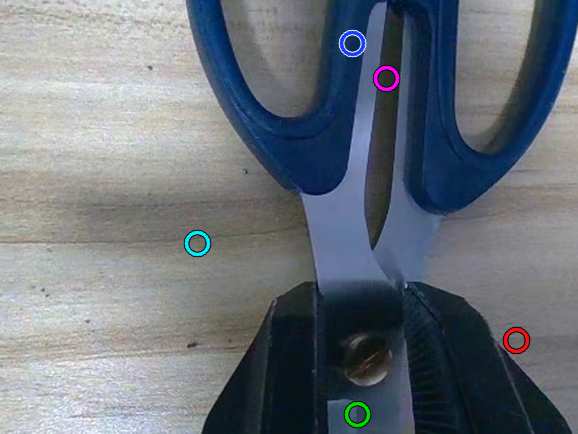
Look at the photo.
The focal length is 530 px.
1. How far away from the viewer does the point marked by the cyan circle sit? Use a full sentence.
In this image, the depth of the point marked by the cyan circle is roughly 10.4 cm.
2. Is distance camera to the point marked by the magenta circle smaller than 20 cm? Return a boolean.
true
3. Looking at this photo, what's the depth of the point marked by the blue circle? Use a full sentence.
The distance between the lens and the point marked by the blue circle is 9.5 cm.
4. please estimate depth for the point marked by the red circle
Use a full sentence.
The distance from the camera to the point marked by the red circle comes out to 11.1 cm.
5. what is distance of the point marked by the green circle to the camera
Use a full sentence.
From the viewpoint of this photo, the point marked by the green circle is 9.8 cm away.
